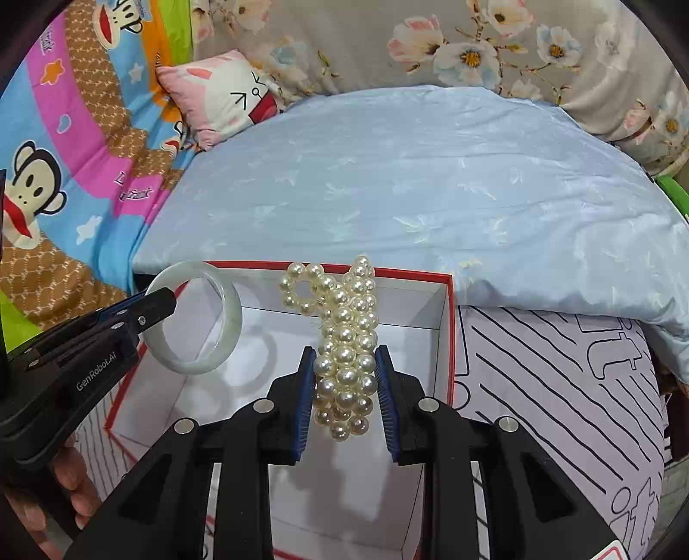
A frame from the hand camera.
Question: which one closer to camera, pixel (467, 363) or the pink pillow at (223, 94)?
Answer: Pixel (467, 363)

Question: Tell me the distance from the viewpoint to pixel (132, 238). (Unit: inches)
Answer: 13.2 in

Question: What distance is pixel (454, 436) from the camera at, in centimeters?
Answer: 5.9 cm

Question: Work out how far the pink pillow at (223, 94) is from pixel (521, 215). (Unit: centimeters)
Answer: 81.8 cm

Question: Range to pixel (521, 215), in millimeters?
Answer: 244 mm

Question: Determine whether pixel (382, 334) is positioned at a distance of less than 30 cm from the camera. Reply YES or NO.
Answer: YES

